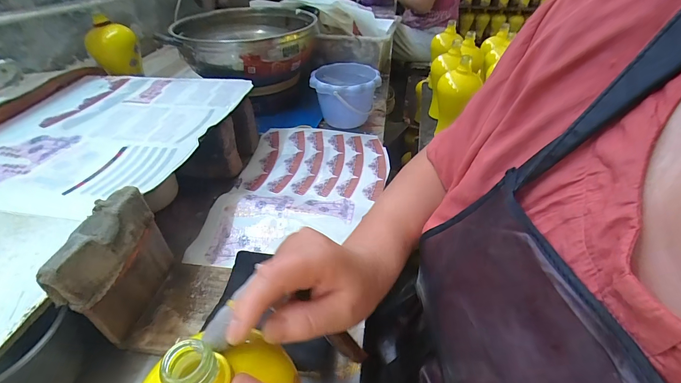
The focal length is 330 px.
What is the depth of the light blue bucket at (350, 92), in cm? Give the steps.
Edge pixels: (309, 84), (381, 84)
True size ≈ 17.3 cm
Size in the image = 381 - 309 = 72 px
Distance from the camera = focal length · true size / size in the image = 330 · 17.3 / 72 = 79.3 cm
